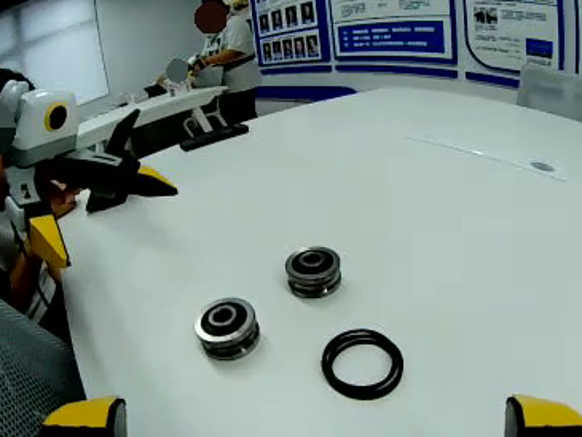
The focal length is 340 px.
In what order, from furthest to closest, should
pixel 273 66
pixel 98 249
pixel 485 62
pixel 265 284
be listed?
pixel 273 66
pixel 485 62
pixel 98 249
pixel 265 284

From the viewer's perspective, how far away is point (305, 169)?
47.5 centimetres

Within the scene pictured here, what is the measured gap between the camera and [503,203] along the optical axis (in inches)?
12.88

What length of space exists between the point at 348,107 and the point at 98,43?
426.1 cm

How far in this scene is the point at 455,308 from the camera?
0.207 m

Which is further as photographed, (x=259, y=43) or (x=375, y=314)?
(x=259, y=43)

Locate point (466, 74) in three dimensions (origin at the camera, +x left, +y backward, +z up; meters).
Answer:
(-1.162, -1.920, 1.009)

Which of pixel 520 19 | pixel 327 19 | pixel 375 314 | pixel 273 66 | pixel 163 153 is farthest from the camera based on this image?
pixel 273 66

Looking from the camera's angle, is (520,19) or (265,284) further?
(520,19)

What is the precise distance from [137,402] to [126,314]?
0.092 meters

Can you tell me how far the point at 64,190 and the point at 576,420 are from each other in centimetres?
39.9

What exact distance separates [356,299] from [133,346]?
0.169 m

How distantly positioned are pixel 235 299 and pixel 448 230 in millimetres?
205

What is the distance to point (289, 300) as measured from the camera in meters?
0.242

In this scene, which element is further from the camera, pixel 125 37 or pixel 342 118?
pixel 125 37

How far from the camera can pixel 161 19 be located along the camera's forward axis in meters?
3.833

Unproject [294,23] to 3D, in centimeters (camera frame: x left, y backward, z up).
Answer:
(0.1, -289.3, 190.6)

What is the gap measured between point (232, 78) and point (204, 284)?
2.404m

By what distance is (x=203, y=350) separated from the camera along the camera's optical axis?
208mm

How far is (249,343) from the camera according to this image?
20.1cm

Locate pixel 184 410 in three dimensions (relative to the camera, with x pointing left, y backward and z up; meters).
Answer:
(0.064, -0.166, -0.110)

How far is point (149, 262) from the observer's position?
1.034 ft

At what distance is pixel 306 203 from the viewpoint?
379 millimetres
